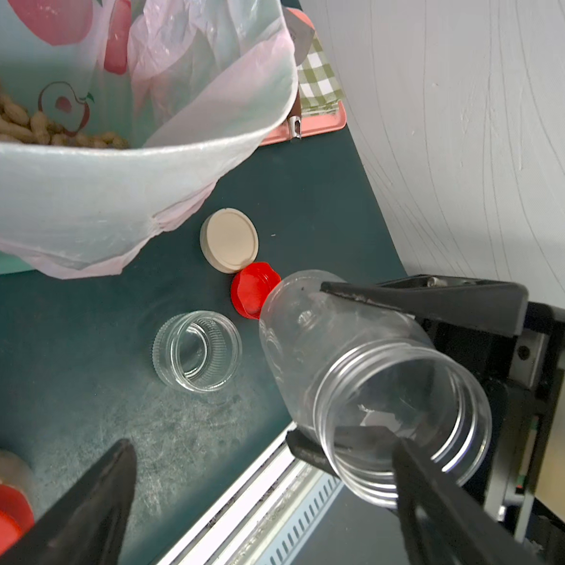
**If the robot finishes with the red lid @ 257,279 and moves on to the jar, is its sideways motion in the image to the right or left?**
Right

**Suppose a robot labels objects in order along a horizontal pass, and the jar gets an earlier label than the beige lid @ 228,231. Did it start at the right or left?**
Right

**If an ultrasonic sensor beside the lens pinged both, which echo would return last: the beige lid @ 228,231 or the jar?**
The beige lid

